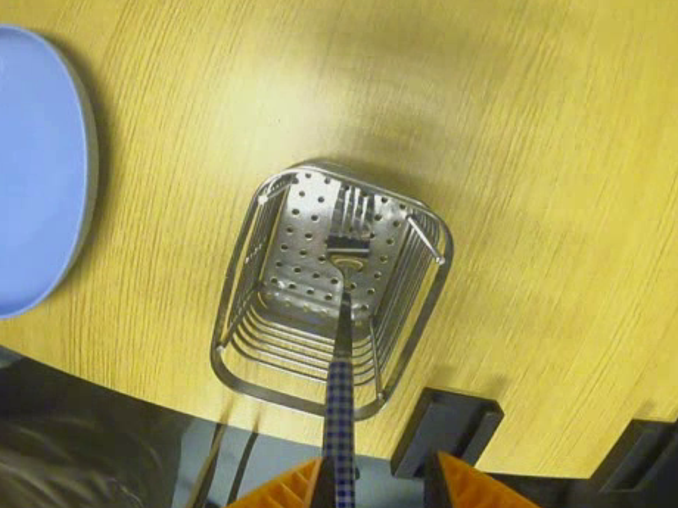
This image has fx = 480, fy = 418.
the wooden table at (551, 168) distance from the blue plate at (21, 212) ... 334 millimetres.
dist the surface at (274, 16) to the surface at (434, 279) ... 196 millimetres.
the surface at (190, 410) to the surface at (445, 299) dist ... 190 millimetres.
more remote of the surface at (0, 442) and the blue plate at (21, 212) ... The surface at (0, 442).
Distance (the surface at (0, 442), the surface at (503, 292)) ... 446 millimetres.
